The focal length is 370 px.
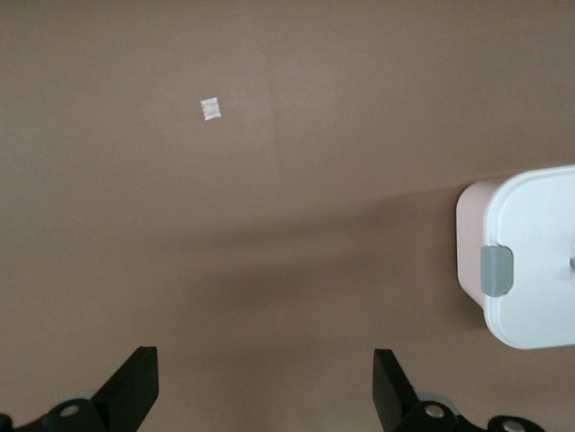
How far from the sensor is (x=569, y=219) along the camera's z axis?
442 mm

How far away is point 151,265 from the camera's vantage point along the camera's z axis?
0.586m

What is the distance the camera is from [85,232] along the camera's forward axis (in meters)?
0.574

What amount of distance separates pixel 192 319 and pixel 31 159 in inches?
13.66

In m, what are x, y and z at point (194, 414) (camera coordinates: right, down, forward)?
(-0.164, 0.350, 0.641)

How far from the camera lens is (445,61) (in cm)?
53.5

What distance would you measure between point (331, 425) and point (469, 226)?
0.427 metres

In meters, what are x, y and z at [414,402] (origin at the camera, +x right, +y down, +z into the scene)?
(0.040, 0.058, 0.113)

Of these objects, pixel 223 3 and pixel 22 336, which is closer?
pixel 223 3

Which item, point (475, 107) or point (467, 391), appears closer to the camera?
point (475, 107)

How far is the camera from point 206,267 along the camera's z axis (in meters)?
0.588

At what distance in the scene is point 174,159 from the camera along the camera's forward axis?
0.553 meters

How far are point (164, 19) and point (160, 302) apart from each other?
42.9 centimetres

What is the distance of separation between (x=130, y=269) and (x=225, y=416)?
0.309 m

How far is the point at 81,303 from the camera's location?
598 mm

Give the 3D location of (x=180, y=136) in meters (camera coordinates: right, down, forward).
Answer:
(-0.159, -0.118, 0.546)

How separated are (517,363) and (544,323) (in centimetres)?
20.8

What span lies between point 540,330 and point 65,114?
2.388 ft

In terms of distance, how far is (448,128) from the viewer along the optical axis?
55.3cm

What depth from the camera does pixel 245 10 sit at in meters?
0.515

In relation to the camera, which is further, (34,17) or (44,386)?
(44,386)
